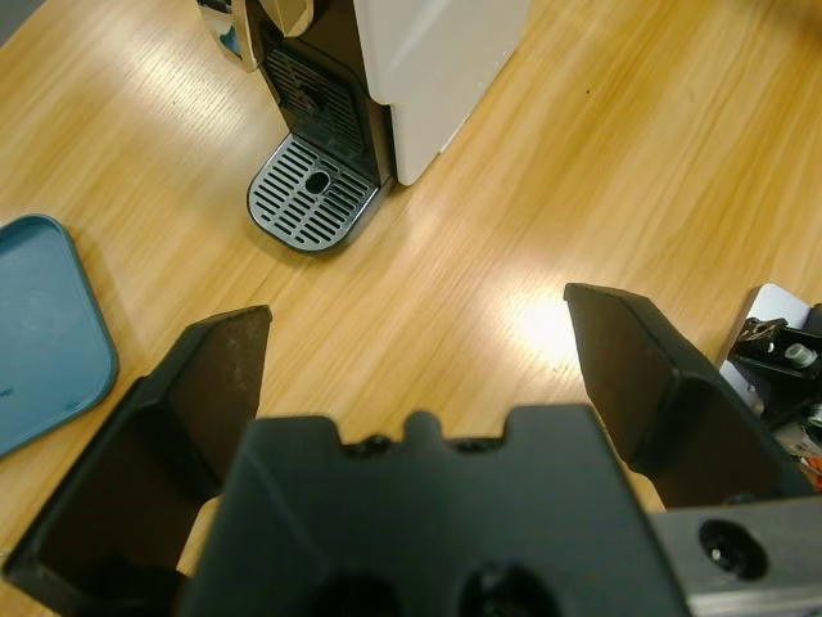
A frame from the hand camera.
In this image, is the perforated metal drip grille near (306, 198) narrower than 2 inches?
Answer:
no
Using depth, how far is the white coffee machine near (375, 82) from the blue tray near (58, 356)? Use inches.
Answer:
Roughly 12 inches.
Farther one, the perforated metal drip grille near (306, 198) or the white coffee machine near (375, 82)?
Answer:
Farther: the perforated metal drip grille
